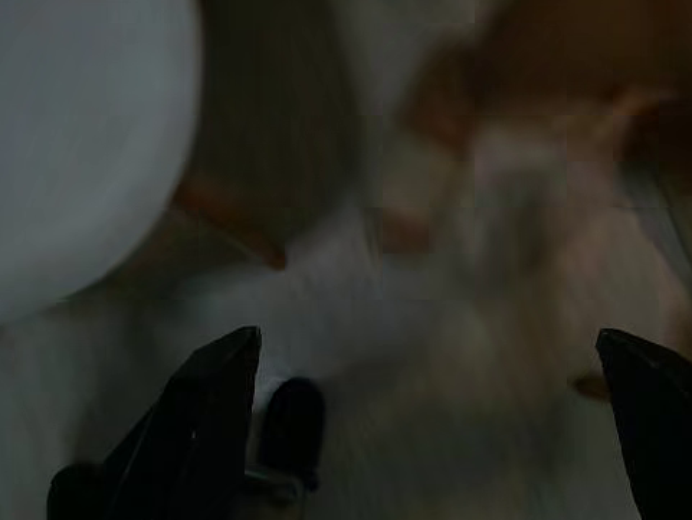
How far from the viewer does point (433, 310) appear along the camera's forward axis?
2.096 ft

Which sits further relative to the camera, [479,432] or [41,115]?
[479,432]

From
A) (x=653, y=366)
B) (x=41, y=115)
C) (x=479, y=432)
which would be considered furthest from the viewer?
(x=479, y=432)

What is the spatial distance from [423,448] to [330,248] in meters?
0.243

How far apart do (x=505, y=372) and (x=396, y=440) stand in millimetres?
140

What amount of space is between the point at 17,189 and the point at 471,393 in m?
0.473

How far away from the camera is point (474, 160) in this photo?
68.0cm

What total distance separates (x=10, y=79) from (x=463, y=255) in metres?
0.465

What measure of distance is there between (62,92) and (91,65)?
2.1cm

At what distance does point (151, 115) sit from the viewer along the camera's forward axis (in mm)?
316

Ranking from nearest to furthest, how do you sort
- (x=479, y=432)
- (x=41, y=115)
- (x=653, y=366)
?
(x=653, y=366), (x=41, y=115), (x=479, y=432)

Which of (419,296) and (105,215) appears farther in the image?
(419,296)

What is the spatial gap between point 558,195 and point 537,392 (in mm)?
225

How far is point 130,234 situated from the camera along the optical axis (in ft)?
1.090

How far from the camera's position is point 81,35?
320 mm

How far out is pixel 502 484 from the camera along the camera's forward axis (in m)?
0.610

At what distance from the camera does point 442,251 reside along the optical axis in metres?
0.658

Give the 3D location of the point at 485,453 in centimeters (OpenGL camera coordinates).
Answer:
(15.0, -20.7, -61.5)

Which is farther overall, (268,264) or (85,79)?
(268,264)

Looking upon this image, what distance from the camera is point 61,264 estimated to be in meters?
0.329

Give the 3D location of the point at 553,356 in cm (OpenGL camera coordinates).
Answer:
(22.9, -10.6, -62.8)

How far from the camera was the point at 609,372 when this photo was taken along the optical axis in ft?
0.352

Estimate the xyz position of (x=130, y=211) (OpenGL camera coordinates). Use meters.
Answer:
(-0.116, 0.026, -0.324)
